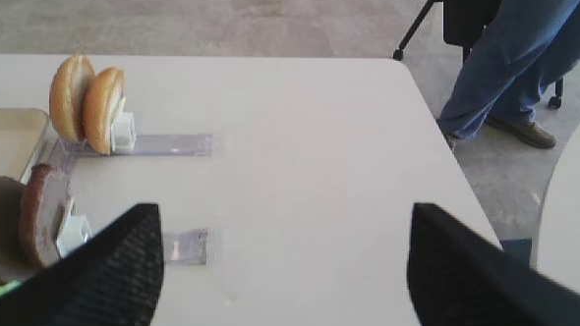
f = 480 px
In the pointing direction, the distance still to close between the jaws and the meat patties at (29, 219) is 0.208 m.
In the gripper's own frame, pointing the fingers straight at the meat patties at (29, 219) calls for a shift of 0.190 m to the left and 0.123 m down.
